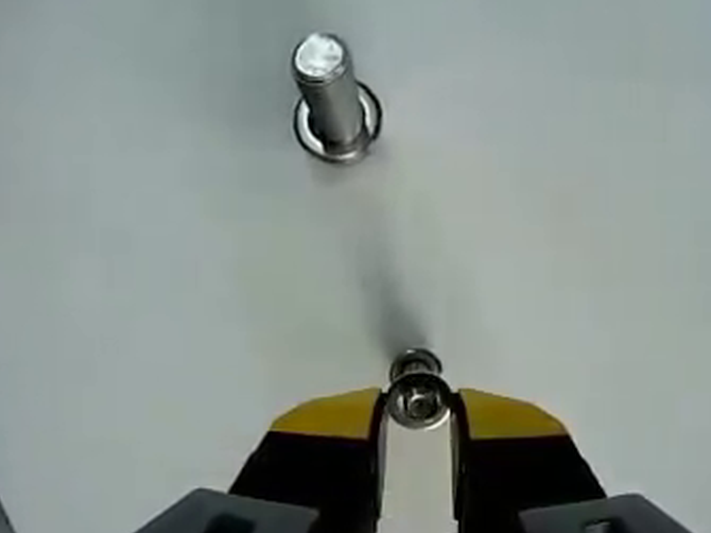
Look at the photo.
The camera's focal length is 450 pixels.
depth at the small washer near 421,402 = 0.131 m.
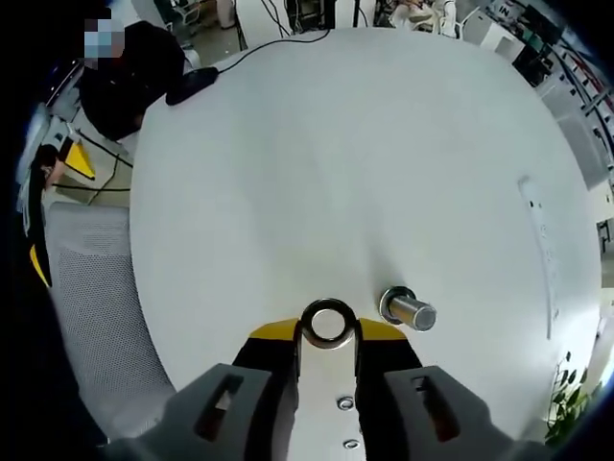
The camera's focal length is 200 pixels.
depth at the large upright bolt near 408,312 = 0.119 m.
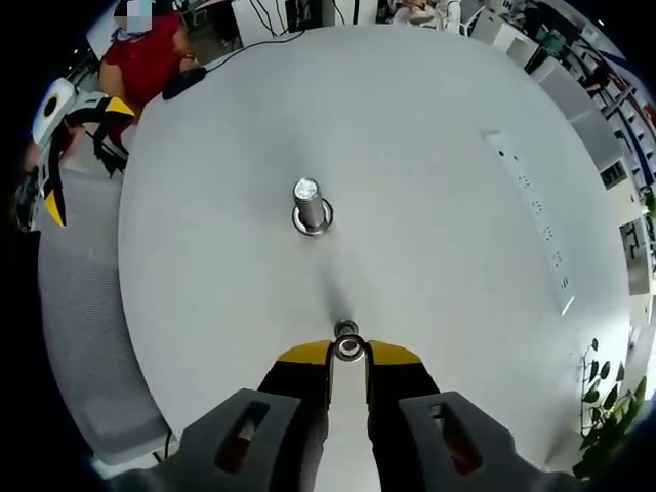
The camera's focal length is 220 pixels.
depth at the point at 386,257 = 0.197 m.
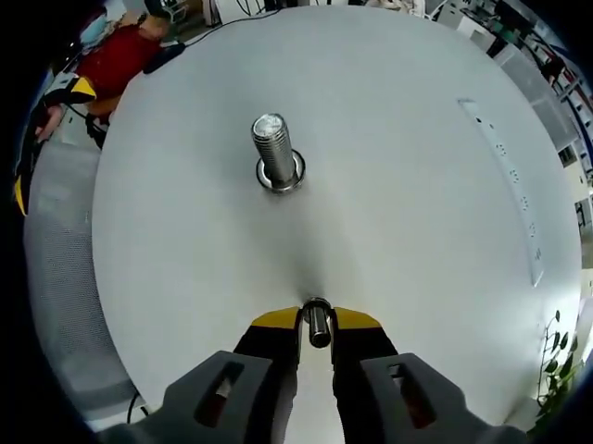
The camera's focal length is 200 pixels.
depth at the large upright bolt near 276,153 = 0.101 m.
